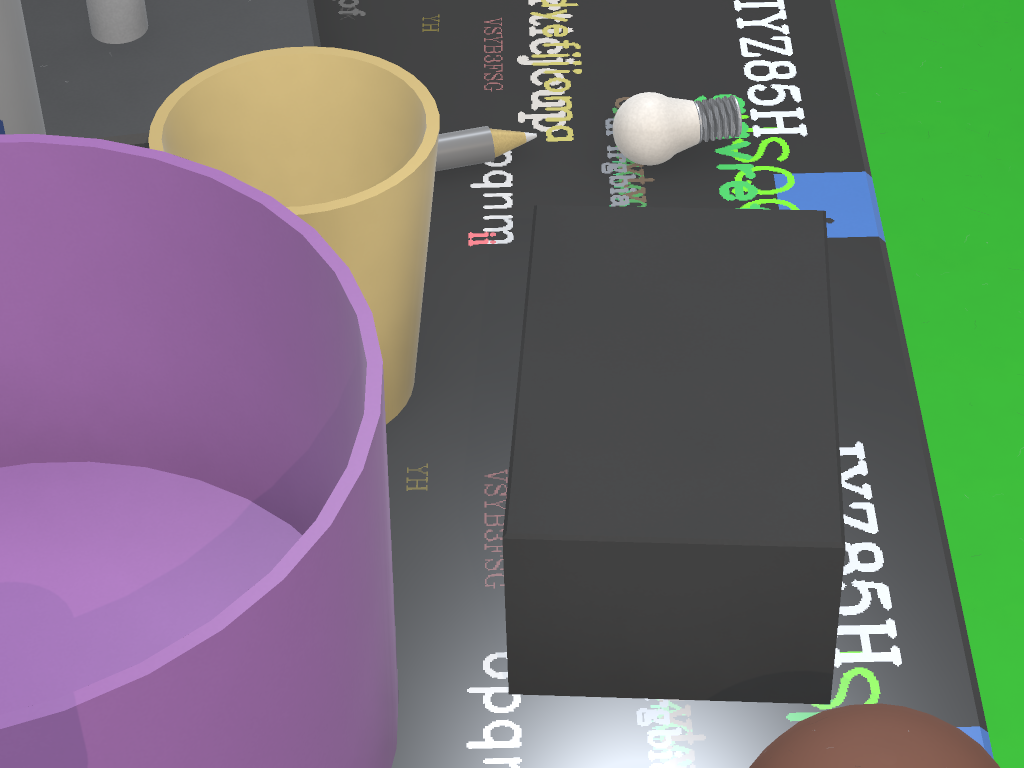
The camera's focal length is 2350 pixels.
Q: Width of the box @ (675, 458) please. (Unit: millimeters)
A: about 68 mm
Q: Distance of the box @ (675, 458) from the lens (millimeters)?
A: about 487 mm
Q: I'd like the distance from the camera to the bulb @ (671, 125). (Unit: millimeters)
A: about 634 mm
